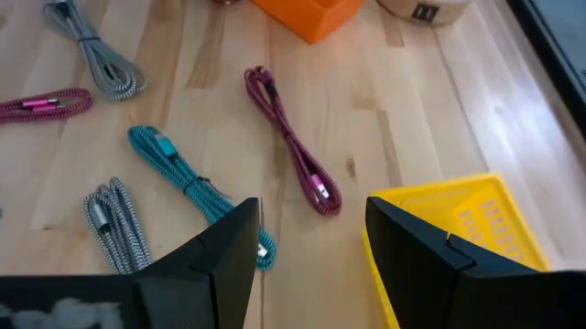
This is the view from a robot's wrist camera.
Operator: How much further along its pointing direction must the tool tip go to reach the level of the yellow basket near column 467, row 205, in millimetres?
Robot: The yellow basket near column 467, row 205: 126 millimetres.
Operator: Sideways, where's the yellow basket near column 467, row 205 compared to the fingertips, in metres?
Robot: Close to 0.137 metres to the right.
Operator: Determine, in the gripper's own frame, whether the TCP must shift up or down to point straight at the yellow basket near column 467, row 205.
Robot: Go down.
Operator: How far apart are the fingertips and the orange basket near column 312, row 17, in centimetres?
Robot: Estimated at 27.5 centimetres.
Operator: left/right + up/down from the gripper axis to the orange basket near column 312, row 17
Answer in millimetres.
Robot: Go 12 millimetres to the right and 92 millimetres up.
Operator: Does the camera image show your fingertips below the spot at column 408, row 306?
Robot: No.
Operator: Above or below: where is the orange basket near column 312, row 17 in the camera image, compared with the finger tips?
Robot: In the camera image, the orange basket near column 312, row 17 is above the finger tips.
